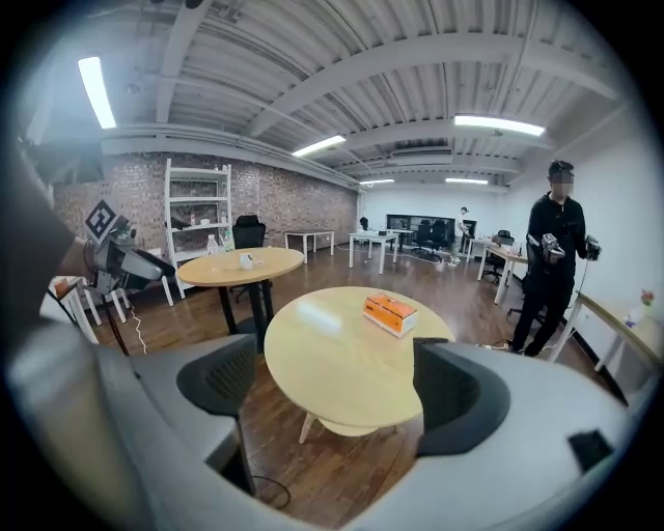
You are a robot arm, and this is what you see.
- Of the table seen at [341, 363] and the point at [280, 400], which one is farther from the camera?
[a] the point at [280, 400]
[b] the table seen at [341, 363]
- a
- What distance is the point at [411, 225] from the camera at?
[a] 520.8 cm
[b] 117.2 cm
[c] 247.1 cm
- a
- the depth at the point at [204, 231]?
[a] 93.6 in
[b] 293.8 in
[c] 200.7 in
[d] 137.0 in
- a
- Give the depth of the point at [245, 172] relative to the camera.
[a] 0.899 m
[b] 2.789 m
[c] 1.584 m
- b
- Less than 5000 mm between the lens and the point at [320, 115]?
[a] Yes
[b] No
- a
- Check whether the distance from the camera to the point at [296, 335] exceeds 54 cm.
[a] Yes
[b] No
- b
